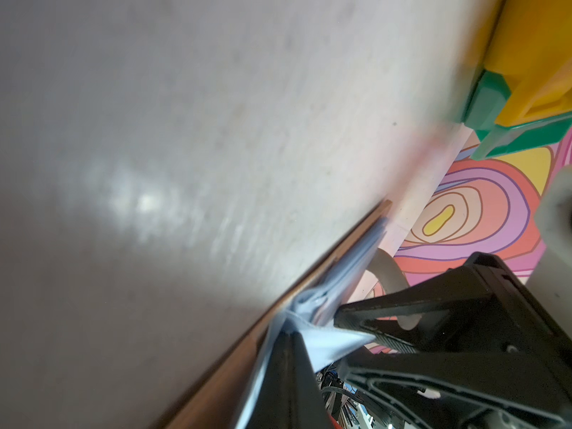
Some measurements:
- What's the depth to the bluish sleeve page located at 335,343 (centimetres)?
- 11.8 centimetres.
- Does the spot at pixel 380,363 or the spot at pixel 289,63 sit farther from the camera?
- The spot at pixel 380,363.
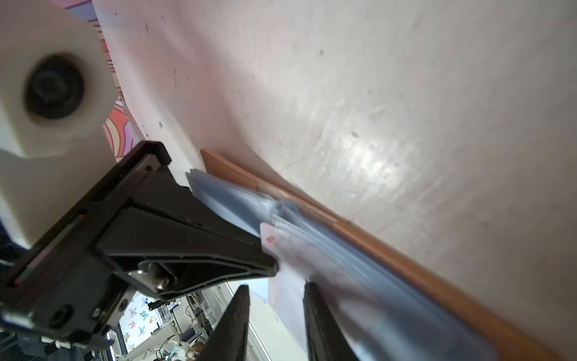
- What's the depth to the spot at pixel 267,124 (centimetres)?
- 8.6 centimetres.
- Does the white credit card located at 275,247 or the spot at pixel 412,272 sit farther from the camera?
- The white credit card located at 275,247.
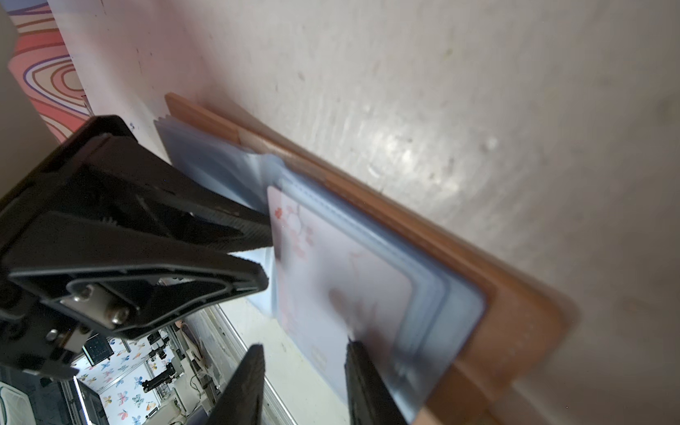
- What's the depth to the spot at pixel 367,312 (centimetres)?
- 9.3 centimetres.
- Does the spot at pixel 222,380 or the spot at pixel 483,307 sit farther from the camera?
- The spot at pixel 222,380.
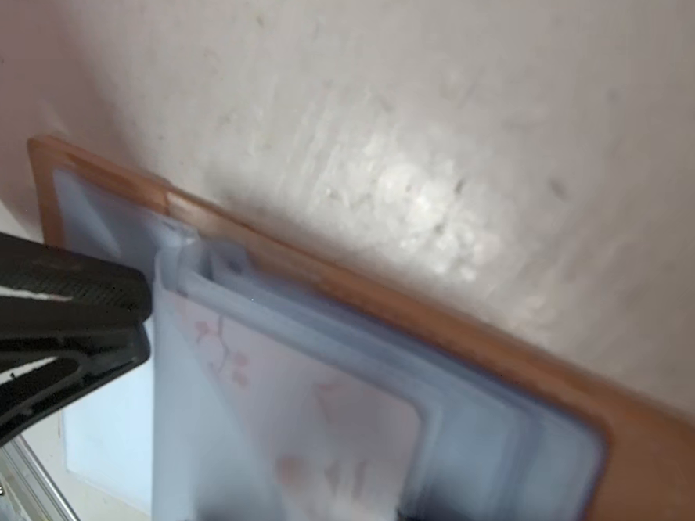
- What's the depth to the white plastic card located at 331,434 (centimetres)?
- 10.2 centimetres.
- Does the spot at pixel 246,314 or the spot at pixel 297,50 sit farther from the camera?
- The spot at pixel 246,314.
